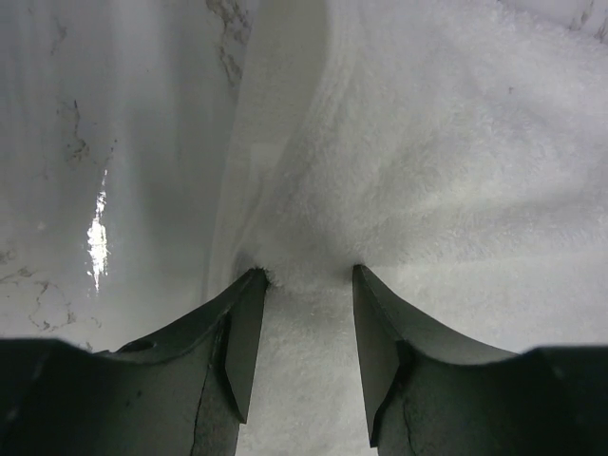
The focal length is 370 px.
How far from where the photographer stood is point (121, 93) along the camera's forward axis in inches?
4.58

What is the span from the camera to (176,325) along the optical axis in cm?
8.9

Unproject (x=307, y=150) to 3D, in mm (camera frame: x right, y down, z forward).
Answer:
(-1, -30, 140)

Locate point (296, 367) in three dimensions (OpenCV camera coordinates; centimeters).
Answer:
(-0.6, 6.4, 17.1)

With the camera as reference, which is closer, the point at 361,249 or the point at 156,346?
the point at 156,346

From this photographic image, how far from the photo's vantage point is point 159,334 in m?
0.083

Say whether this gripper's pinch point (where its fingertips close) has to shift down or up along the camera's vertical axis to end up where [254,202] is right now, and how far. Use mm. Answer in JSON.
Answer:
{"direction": "up", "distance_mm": 29}

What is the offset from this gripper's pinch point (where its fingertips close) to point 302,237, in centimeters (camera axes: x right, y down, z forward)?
(-0.1, -1.6, 0.1)

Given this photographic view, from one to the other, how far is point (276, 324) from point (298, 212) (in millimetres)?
53

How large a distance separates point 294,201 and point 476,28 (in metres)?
0.100

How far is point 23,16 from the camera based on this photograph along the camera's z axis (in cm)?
10.1

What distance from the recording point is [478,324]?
7.55 inches

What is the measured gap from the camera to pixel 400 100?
145mm

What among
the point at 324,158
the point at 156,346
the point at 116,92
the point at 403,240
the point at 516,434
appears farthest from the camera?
the point at 403,240

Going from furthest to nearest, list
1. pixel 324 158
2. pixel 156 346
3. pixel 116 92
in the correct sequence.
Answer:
pixel 324 158
pixel 116 92
pixel 156 346

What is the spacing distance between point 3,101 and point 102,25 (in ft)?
0.118

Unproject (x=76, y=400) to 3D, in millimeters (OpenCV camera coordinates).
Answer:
(-24, 18, 38)

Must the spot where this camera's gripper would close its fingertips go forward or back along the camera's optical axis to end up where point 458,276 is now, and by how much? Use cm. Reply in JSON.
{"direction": "forward", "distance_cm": 3.0}

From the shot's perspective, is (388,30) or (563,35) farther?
(563,35)

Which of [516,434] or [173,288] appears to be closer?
[516,434]

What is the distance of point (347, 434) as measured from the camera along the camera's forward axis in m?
0.188

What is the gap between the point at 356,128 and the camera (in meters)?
0.142

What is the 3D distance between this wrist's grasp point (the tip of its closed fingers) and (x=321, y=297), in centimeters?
1.9

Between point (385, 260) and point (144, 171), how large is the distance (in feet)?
0.337

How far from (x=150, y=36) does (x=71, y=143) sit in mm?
42

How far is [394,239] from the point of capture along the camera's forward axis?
161 mm

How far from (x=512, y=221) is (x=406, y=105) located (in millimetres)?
79
